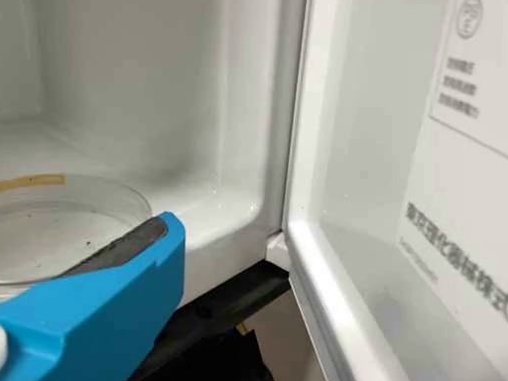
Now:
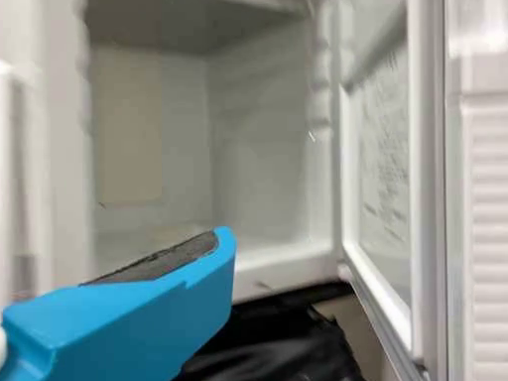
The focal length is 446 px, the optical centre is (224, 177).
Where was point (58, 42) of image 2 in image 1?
out of view
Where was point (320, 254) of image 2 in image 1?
[240, 226]
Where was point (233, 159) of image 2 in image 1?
out of view
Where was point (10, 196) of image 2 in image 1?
out of view
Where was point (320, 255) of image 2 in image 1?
[239, 229]
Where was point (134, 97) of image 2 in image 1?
out of view
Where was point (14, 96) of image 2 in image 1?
out of view
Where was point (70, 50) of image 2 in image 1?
out of view
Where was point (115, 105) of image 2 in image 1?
out of view
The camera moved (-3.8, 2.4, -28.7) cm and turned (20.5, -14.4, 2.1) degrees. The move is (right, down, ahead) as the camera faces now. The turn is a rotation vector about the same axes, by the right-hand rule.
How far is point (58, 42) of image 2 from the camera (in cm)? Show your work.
Match in image 1: out of view, so can't triangulate
Depth ≈ 33.6 cm
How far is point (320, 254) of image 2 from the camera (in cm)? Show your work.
Match in image 1: (240, 226)
Lens distortion: small
Corrected for the turn = (240, 226) rotated by (-20.5, 14.4, -2.1) degrees = (371, 406)
Parallax in y = 406 - 254 = 152 px
Pixels from centre = 406 - 177 = 229 px
Depth = (focal length × move down - pixels from centre × move ahead) / parallax = (446 × 2.4 - 229 × (-28.7)) / 152 = (1070.4 - (-6572.3)) / 152 = 7642.7 / 152 = 50.3 cm
